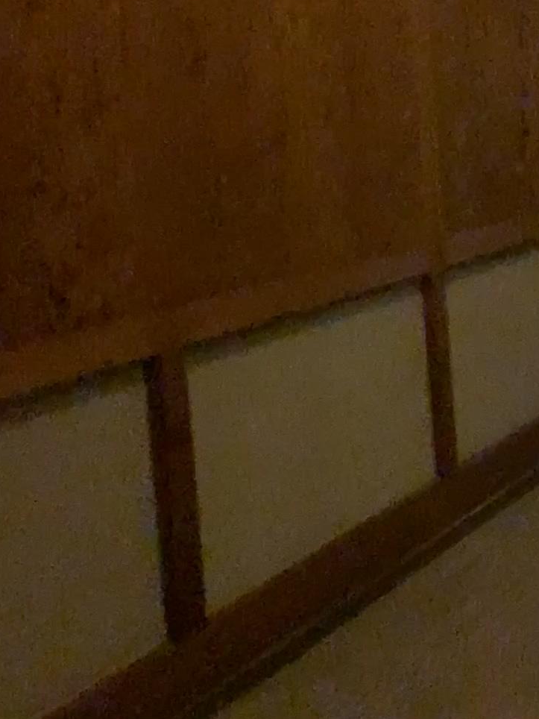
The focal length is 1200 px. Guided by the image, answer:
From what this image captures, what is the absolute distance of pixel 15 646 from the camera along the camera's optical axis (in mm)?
2545

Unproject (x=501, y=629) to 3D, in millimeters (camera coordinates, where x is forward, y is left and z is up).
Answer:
(3233, -613, -708)

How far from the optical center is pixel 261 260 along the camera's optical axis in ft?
10.1

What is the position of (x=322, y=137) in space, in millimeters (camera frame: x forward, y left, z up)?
(3256, -143, 607)

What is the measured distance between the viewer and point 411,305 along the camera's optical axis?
3.73m

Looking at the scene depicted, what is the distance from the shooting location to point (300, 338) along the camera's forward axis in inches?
129

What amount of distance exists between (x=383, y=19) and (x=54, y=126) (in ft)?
4.51

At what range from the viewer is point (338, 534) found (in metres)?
3.47

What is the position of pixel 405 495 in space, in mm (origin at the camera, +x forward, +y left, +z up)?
(3759, -424, -417)

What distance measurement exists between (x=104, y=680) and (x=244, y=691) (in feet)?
1.42

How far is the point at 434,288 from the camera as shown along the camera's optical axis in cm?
382

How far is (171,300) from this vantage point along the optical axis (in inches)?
111

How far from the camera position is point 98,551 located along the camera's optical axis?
8.96 feet

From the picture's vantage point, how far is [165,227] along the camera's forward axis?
2.78 metres
